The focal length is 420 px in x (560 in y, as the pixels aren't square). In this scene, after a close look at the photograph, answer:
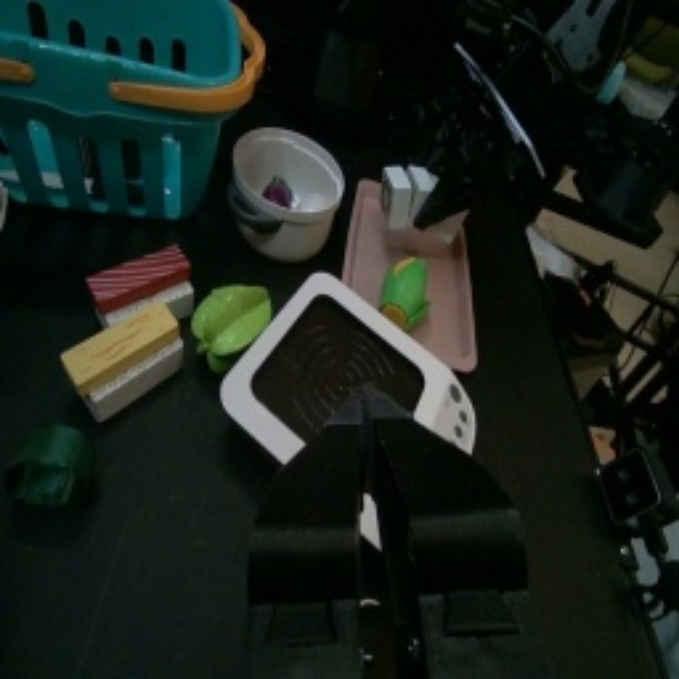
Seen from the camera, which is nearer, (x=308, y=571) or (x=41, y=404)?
(x=308, y=571)

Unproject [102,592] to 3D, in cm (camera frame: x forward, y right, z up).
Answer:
(25.5, -14.8, -11.6)

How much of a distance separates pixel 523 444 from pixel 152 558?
339 millimetres

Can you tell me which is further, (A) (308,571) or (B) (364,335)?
(B) (364,335)

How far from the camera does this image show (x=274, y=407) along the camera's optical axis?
31.5cm

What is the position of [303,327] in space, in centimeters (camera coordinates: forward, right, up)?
(36.5, -3.2, 1.0)

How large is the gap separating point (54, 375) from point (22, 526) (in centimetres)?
9.0

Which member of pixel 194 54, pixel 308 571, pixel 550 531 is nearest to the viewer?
pixel 308 571

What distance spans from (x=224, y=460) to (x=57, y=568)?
0.11 meters

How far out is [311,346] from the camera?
1.168ft

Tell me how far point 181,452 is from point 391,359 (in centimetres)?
18.2

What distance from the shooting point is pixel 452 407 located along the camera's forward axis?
1.164ft

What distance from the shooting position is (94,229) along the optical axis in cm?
40.0

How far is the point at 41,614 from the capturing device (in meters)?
0.24

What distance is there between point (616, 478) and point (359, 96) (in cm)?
49.2

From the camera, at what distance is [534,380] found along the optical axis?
18.41 inches

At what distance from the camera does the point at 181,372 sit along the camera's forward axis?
1.140 ft

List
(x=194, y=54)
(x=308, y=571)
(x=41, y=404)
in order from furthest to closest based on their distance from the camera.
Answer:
(x=194, y=54), (x=41, y=404), (x=308, y=571)

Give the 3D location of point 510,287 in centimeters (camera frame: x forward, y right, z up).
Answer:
(54.9, 22.5, 5.4)

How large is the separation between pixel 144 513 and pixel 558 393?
425 mm

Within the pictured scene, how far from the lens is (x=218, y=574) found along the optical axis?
0.912ft

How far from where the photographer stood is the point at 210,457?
1.042ft

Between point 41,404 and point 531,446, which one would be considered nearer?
point 41,404
